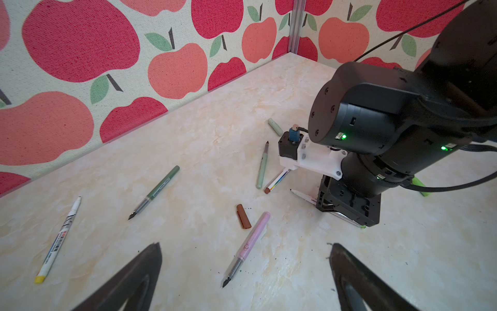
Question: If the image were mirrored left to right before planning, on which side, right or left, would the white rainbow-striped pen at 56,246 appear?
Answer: Right

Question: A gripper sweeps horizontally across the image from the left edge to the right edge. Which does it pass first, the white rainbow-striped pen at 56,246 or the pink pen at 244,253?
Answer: The white rainbow-striped pen

